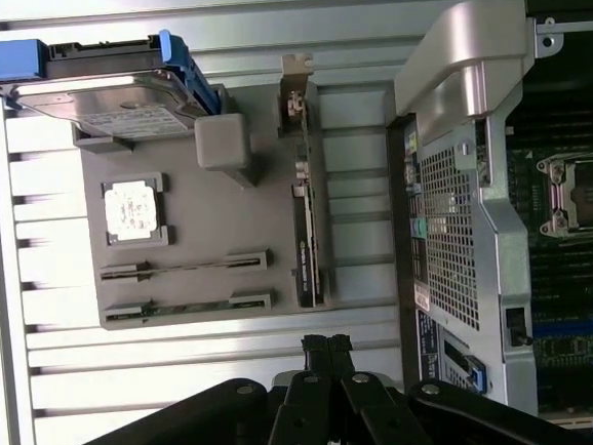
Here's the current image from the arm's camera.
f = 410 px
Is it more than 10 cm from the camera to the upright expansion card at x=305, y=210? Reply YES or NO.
YES
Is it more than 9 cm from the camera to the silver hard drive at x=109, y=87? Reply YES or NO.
YES
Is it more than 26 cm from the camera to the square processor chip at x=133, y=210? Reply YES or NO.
YES
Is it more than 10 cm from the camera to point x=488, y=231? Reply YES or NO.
YES
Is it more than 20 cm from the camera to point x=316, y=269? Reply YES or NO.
YES
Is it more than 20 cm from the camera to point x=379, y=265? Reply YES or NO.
YES
